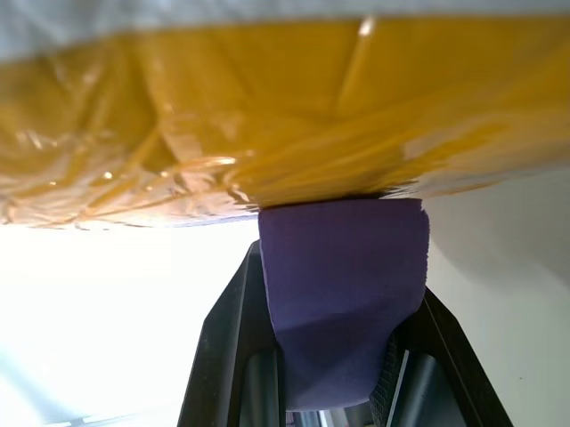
In this picture, how far from the camera is the purple strap? Tell me briefly.

About 6.1 cm.

Set the gripper width for the purple strap: how wide is it? Tell me briefly.

Something like 2.8 cm.

